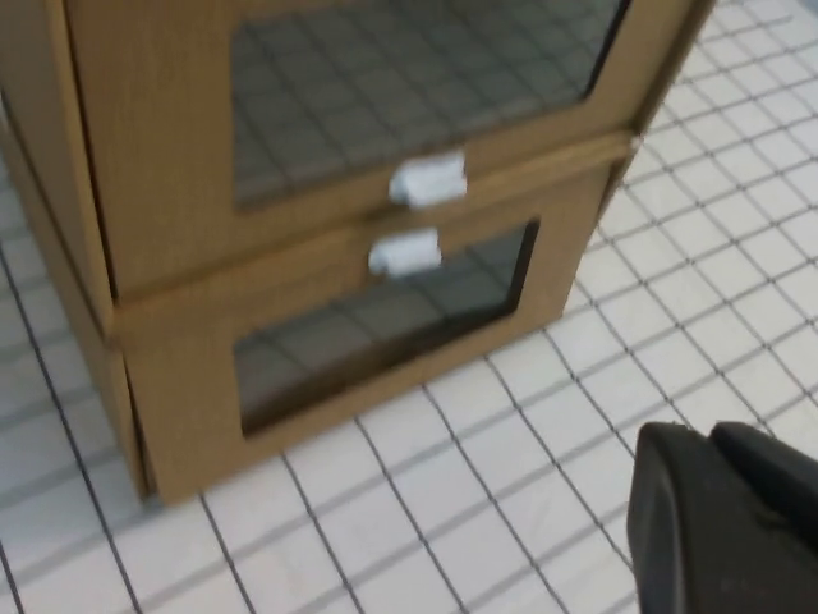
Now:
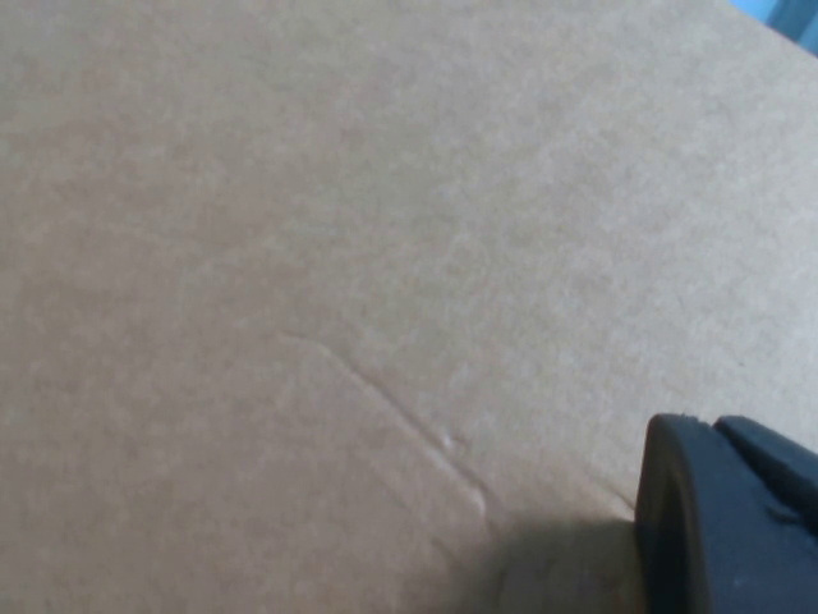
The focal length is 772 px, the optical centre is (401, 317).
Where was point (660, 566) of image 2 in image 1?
on the gripper
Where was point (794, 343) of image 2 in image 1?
out of view
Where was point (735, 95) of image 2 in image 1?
out of view
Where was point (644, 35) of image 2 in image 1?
out of view
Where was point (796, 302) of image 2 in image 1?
out of view
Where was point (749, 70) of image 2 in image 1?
out of view
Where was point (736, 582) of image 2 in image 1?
on the gripper
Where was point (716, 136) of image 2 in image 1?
out of view
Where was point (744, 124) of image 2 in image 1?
out of view
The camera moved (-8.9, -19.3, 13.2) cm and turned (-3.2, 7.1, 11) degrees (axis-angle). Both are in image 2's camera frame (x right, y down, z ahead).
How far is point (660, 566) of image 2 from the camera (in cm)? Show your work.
In image 1: it moves with the camera, so can't triangulate
Estimated depth ≈ 10.5 cm
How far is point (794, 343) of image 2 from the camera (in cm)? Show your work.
In image 1: out of view, so can't triangulate
Estimated depth ≈ 13.1 cm
